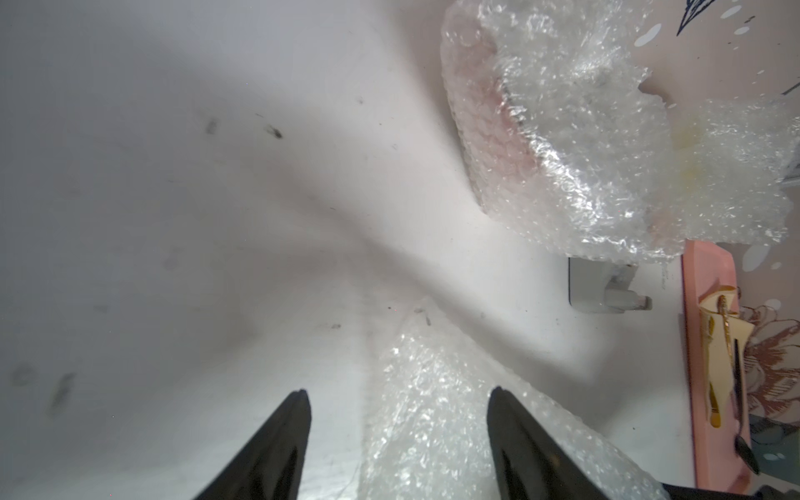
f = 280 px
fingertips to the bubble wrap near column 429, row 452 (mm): 80
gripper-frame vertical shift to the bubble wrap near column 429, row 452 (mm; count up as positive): -74
